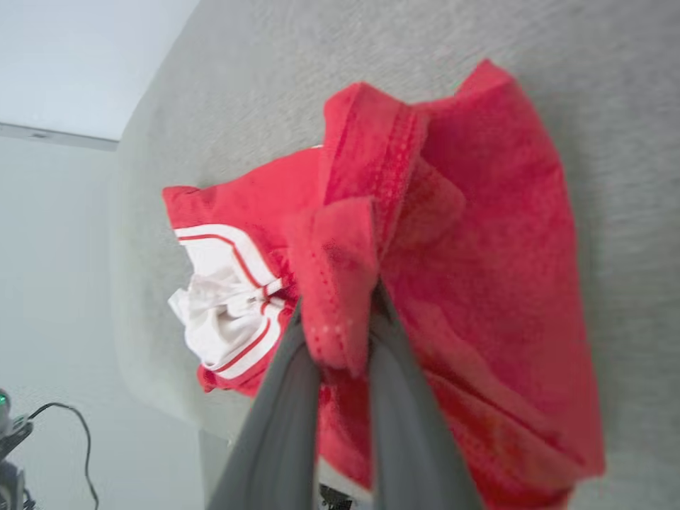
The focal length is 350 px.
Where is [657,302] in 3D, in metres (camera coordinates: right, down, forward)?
(0.109, 0.016, 0.114)

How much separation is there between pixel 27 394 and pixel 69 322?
0.189m

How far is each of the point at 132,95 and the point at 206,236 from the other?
2.247 ft

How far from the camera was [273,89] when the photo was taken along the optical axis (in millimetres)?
252

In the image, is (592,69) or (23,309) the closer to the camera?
(592,69)

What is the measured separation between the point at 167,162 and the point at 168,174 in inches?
0.69

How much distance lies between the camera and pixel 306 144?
0.744 ft

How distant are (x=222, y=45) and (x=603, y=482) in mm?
405

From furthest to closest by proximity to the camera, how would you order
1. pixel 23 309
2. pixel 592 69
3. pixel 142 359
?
pixel 23 309, pixel 142 359, pixel 592 69

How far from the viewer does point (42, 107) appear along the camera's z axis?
29.93 inches

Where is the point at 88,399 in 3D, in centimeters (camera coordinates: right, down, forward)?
(-64.5, 37.2, 86.6)

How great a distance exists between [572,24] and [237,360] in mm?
279

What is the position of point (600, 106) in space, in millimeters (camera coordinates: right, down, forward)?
(94, -54, 121)

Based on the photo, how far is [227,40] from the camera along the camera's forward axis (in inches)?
12.38

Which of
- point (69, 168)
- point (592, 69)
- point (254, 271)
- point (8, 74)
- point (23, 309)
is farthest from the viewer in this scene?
point (69, 168)

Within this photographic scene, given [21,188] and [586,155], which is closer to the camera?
[586,155]

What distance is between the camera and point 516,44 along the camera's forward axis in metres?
0.138

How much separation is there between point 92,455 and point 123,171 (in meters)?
0.770

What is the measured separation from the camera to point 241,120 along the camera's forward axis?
0.932 feet

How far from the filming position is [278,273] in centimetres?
24.1

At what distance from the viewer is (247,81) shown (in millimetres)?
280

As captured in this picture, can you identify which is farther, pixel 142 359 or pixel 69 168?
pixel 69 168

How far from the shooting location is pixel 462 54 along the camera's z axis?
154 millimetres
